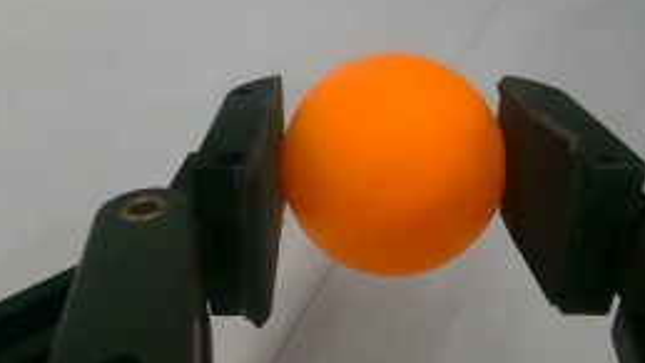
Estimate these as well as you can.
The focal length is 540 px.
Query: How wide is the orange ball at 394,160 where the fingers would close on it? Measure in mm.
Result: Approx. 38 mm
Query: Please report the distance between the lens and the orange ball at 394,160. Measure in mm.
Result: Approx. 81 mm
